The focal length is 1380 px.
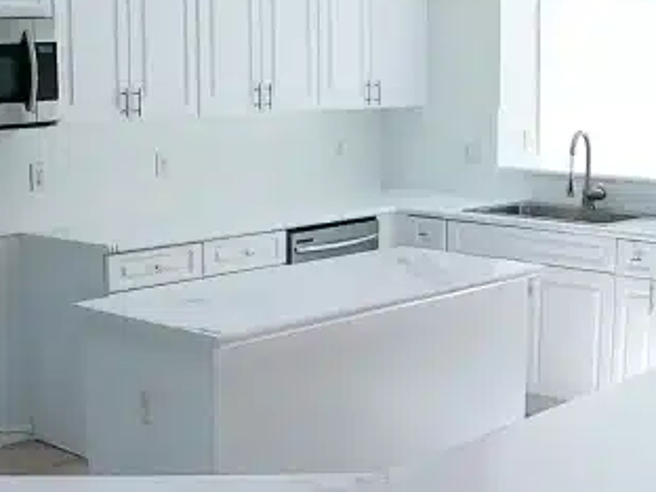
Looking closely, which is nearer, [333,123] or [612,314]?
[612,314]

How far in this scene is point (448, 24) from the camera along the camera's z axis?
6879mm

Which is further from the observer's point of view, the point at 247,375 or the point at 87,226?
the point at 87,226

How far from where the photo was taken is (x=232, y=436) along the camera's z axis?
382cm

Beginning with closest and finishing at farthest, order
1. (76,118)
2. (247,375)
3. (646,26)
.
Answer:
(247,375)
(76,118)
(646,26)

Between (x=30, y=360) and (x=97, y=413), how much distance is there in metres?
1.65

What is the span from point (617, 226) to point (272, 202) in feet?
5.39

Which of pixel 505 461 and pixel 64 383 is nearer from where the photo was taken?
pixel 505 461

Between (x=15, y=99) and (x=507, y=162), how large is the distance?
2.64m

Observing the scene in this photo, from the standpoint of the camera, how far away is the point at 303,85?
6.32 metres

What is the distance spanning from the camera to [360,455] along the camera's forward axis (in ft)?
14.1

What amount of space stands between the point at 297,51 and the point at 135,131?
0.83 metres

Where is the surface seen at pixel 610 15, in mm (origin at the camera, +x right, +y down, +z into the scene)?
(1308, -1065, 6592)

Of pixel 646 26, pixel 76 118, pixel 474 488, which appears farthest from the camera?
pixel 646 26

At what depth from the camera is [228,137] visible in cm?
641

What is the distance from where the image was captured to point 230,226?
576cm

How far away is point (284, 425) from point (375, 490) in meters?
1.93

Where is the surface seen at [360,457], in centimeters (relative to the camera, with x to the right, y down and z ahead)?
(10, 66, 430)

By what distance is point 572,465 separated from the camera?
2213mm

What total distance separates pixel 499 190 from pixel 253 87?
144 cm

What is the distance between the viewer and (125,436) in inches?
157

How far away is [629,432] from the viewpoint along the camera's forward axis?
7.91ft

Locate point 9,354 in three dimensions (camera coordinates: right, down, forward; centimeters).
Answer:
(-131, 44, 559)
